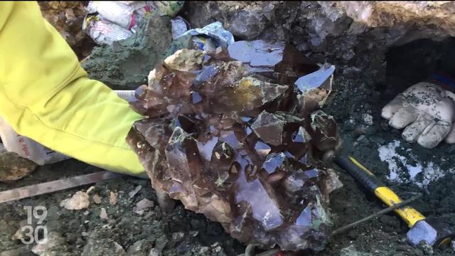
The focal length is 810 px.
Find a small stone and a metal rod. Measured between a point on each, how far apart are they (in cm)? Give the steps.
Small stone: pixel (76, 201), depth ~ 141.2 cm
Metal rod: pixel (377, 214), depth ~ 138.0 cm
Difference across the image ~ 51.6 cm
Depth difference = 141.2 - 138.0 = 3.2 cm
Straight-line distance = sqrt(difference across the image**2 + depth difference**2) = sqrt(51.6**2 + 3.2**2) = 51.7 cm
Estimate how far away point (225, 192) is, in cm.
125.0
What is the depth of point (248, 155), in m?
1.253
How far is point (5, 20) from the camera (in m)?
1.297
